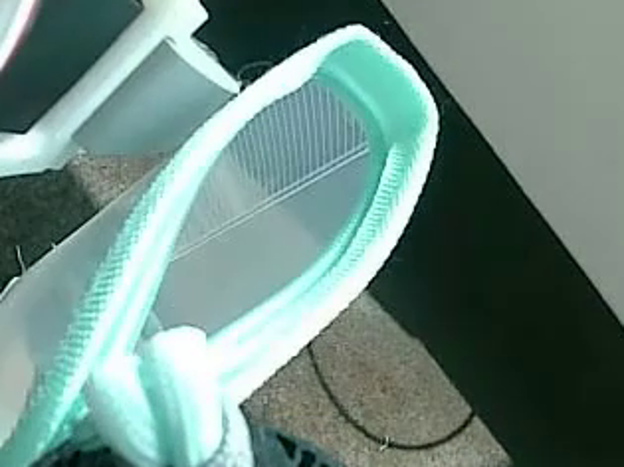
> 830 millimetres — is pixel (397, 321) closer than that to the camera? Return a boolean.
true
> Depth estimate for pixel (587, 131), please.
Roughly 433 millimetres.
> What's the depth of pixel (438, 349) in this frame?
Its depth is about 434 millimetres.
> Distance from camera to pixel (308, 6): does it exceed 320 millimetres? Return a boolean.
true
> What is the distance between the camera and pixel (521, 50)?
436 millimetres, roughly.
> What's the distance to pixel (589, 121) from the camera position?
About 430 millimetres.
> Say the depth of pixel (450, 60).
Somewhere near 471 millimetres.
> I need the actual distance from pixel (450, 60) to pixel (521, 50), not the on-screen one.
Around 45 millimetres.
